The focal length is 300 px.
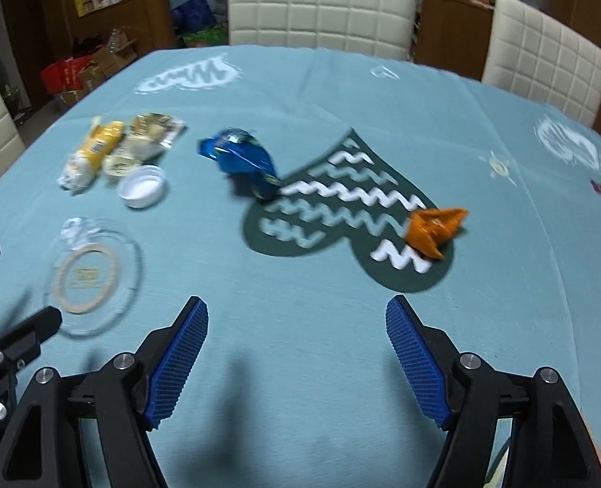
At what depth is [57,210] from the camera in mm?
208

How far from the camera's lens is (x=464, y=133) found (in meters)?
0.289

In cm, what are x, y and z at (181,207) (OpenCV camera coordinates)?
(-8.9, -2.7, 21.1)

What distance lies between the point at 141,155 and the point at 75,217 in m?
0.081

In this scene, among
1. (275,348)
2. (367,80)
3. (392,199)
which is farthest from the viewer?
(367,80)

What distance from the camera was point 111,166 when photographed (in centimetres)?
22.6

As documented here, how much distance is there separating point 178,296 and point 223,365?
2.02 inches

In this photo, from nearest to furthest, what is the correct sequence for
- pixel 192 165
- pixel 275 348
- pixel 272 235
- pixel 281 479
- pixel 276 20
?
pixel 281 479 → pixel 275 348 → pixel 272 235 → pixel 192 165 → pixel 276 20

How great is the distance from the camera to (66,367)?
13.1cm

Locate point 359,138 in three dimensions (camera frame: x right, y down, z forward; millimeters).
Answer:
(56, -99, 267)

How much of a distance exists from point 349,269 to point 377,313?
0.109 feet

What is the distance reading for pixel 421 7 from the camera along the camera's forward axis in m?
1.277

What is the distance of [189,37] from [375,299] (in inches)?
105.55

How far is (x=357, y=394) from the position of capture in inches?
5.37

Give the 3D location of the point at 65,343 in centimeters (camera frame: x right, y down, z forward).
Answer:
(-15.0, 6.6, 14.0)

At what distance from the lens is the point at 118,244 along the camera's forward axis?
0.619 feet

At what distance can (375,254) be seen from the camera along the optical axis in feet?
0.620

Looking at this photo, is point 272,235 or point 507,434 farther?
point 272,235

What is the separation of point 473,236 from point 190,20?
281.1 cm

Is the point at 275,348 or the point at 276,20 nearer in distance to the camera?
the point at 275,348

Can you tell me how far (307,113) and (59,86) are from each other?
2671 mm

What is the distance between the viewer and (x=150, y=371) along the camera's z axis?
0.070m

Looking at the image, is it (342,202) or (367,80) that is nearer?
(342,202)
